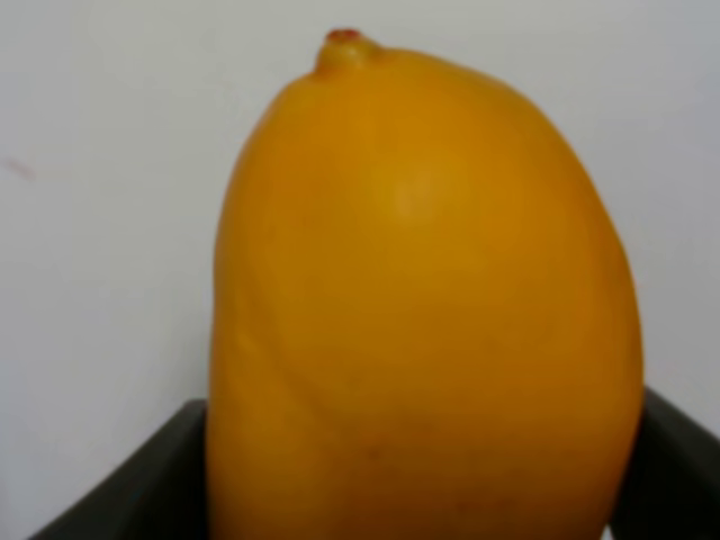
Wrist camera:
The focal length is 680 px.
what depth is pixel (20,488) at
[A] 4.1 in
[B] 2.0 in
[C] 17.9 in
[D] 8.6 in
D
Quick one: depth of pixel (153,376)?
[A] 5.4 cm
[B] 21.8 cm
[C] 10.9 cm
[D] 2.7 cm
B
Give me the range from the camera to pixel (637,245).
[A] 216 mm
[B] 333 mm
A
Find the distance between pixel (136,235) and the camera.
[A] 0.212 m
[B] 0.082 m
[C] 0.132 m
A
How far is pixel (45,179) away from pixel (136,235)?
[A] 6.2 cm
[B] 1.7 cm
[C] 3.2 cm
C
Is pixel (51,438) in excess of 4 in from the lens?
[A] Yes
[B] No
A
